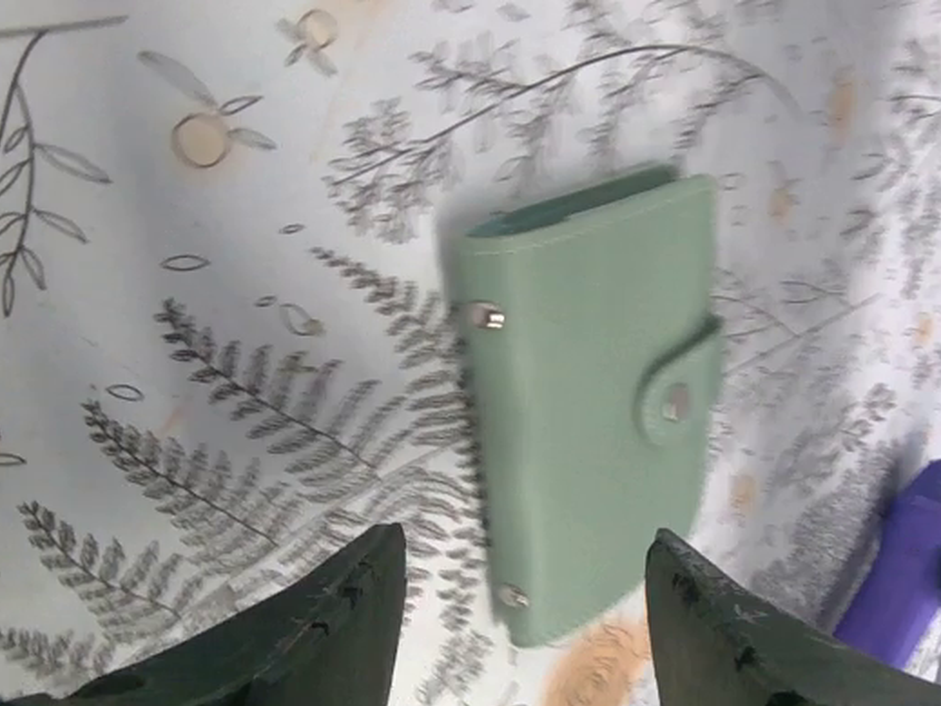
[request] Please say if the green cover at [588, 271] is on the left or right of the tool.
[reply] Right, that's it.
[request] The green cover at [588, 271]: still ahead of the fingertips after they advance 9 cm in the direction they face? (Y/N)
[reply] N.
